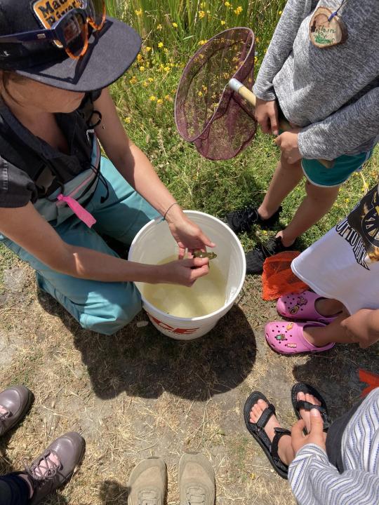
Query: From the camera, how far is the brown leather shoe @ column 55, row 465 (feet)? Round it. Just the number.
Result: 4
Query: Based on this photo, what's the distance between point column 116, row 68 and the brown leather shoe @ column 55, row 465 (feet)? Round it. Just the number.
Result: 3
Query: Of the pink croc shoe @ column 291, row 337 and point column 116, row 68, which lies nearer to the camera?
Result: point column 116, row 68
